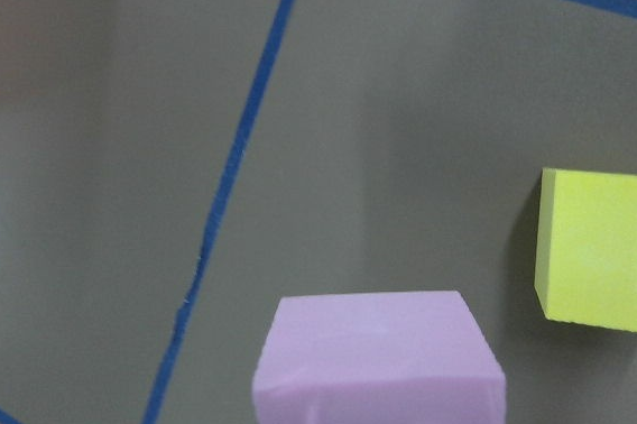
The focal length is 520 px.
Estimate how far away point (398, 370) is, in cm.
10.5
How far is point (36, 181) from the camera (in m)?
0.369
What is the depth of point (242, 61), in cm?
32.4
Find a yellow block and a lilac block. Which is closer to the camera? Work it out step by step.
Yellow block: pixel (616, 237), depth ≈ 21.0 cm
Lilac block: pixel (398, 360), depth ≈ 10.9 cm
Depths: 10.9 < 21.0
Answer: lilac block
